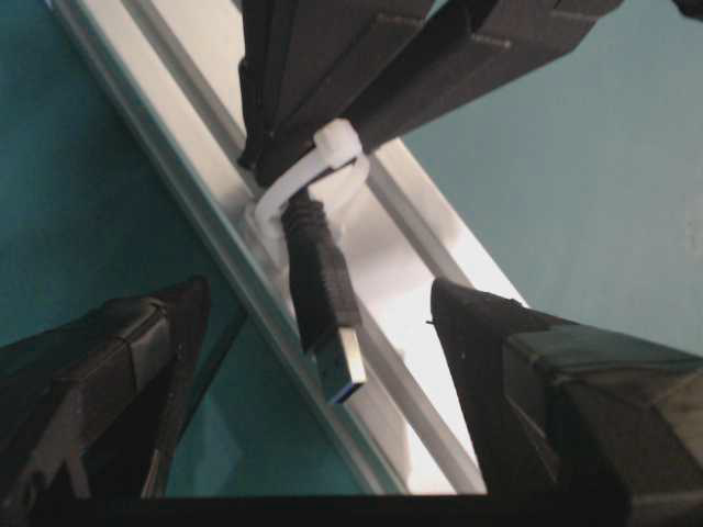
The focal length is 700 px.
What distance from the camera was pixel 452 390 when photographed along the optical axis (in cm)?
16.3

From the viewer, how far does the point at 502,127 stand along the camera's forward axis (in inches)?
9.16

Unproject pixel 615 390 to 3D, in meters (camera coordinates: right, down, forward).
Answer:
(0.034, 0.016, 0.086)

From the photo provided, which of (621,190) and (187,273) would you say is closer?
(187,273)

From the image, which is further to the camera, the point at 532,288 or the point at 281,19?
the point at 532,288

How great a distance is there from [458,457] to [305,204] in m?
0.07

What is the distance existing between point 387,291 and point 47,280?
0.09 meters

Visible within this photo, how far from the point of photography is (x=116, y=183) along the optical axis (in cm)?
19.8

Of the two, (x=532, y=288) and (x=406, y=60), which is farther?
(x=532, y=288)

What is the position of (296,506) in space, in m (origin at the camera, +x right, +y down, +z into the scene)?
(-0.004, 0.026, 0.072)

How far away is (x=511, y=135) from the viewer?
23.2 centimetres

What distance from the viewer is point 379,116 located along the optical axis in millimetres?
130

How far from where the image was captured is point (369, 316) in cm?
16.7

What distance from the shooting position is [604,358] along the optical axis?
0.320 feet

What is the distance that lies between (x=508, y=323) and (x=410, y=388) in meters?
0.04

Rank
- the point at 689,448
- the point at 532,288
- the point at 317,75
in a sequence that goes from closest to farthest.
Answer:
the point at 689,448 < the point at 317,75 < the point at 532,288

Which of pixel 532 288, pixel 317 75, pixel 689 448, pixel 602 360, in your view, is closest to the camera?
pixel 689 448

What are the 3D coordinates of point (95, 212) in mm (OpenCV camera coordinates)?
(-67, -13, 193)

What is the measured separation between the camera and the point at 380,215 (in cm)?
17.8

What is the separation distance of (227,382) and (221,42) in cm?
9.2

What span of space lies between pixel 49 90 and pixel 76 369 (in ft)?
0.46

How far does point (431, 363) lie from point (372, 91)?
2.65 inches

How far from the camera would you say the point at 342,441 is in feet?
0.56
